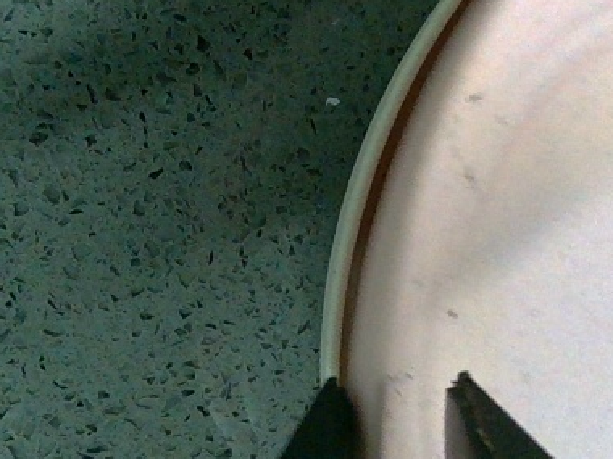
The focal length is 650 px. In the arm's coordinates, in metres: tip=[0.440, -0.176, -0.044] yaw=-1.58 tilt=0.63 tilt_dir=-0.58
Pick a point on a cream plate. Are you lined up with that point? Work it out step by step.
Cream plate: at (592, 216)
Where the gripper would land, going straight down: (384, 397)
Offset right in the image ≈ 0.059 m
Offset up in the image ≈ 0.032 m
Image right, in the arm's axes = (cos(yaw), sin(yaw)) = (cos(-1.58), sin(-1.58)) = (-0.009, -1.000)
Image up, in the arm's axes = (-sin(yaw), cos(yaw)) = (1.000, -0.009)
Move = offset right · image right + offset up · image up = 0.059 · (-0.009, -1.000) + 0.032 · (1.000, -0.009) = (0.031, -0.059) m
Goal = tip + move = (0.440, -0.176) + (0.031, -0.059) = (0.471, -0.235) m
Length of the move = √(0.031² + (-0.059)²) = 0.067 m
Lined up (within 0.02 m)? 0.067 ≥ 0.02, so no
